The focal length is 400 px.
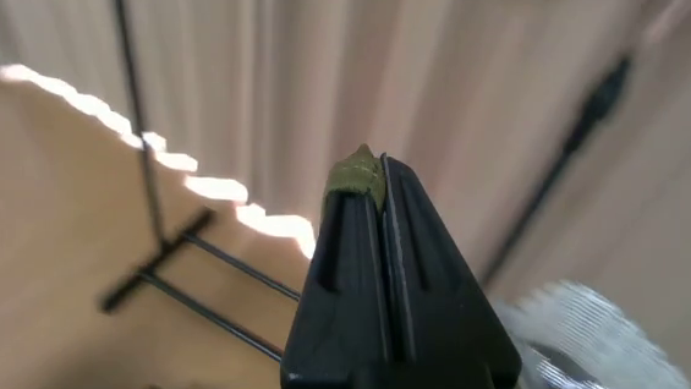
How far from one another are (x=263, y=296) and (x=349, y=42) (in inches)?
25.80

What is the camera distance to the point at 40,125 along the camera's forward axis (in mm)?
1336

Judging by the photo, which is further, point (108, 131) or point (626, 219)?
point (108, 131)

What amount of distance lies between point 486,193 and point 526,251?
186 mm

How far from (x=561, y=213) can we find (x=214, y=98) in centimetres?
87.7

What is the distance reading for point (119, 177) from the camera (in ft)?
4.05

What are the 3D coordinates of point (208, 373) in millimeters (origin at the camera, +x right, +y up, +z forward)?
(-305, -398, 889)

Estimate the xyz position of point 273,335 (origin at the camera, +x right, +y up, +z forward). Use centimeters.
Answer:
(-17.5, -34.1, 96.8)

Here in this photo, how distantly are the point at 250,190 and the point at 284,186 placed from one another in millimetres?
142

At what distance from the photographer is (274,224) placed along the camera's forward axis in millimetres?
1194

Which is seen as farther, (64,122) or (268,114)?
(64,122)

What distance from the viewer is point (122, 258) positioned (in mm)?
1051

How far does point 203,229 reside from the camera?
115.2cm

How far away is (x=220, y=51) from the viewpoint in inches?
36.45

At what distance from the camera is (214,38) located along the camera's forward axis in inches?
35.67

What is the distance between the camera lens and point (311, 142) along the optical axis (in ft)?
3.35

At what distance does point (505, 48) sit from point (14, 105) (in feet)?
5.26

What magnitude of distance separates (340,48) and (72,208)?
2.965ft

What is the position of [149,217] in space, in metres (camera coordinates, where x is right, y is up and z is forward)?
(-0.567, -0.065, 1.150)

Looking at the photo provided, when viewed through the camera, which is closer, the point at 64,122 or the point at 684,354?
the point at 684,354

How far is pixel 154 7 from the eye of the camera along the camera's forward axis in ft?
3.06
